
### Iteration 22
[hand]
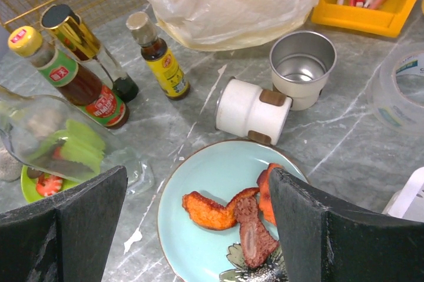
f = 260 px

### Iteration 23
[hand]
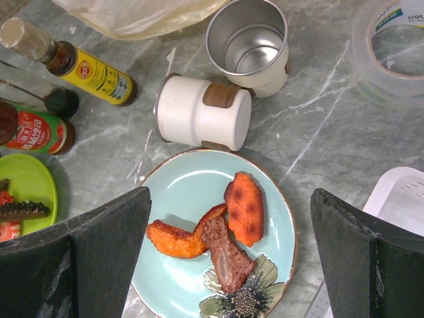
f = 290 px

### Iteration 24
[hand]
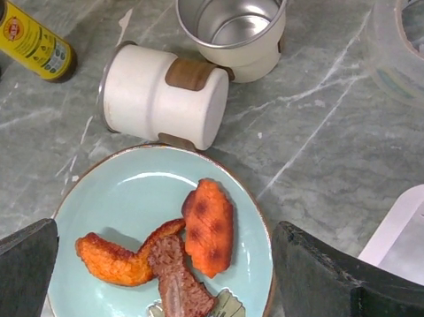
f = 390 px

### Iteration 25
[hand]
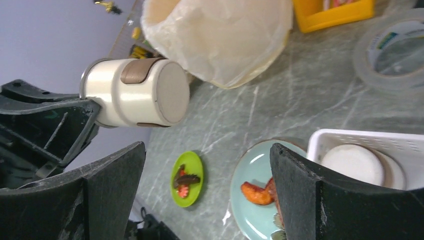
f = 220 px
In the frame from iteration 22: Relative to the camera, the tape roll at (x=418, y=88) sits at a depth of 34.5 centimeters.
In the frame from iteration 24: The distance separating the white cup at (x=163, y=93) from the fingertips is 15.5 centimeters.
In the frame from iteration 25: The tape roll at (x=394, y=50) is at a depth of 32.3 centimeters.
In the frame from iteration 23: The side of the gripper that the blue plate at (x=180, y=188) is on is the left.
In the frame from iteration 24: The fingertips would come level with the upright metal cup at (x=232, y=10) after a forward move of 23.3 centimeters.
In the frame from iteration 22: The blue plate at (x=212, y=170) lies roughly 20.6 centimeters from the fingertips.
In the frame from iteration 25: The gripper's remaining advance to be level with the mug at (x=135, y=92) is 5.9 centimeters.
